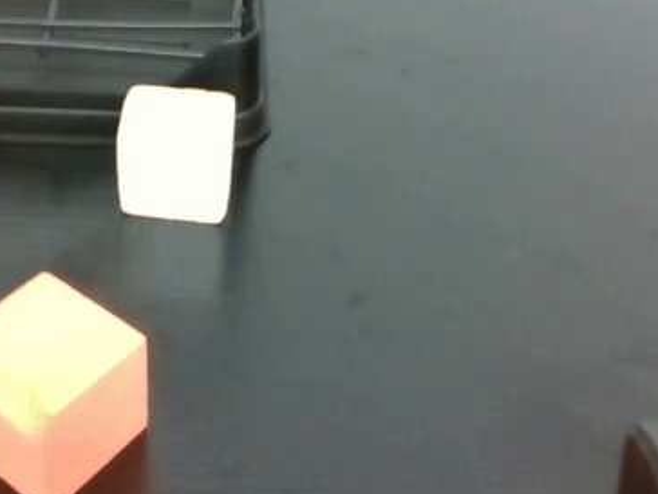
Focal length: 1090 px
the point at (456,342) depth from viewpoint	33.7 cm.
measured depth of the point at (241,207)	36.6 cm.
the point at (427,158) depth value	39.6 cm.
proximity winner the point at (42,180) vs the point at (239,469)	The point at (239,469).
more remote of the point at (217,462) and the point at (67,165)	The point at (67,165).
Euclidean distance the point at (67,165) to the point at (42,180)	1.1 cm.
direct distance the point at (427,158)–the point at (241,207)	7.4 cm.
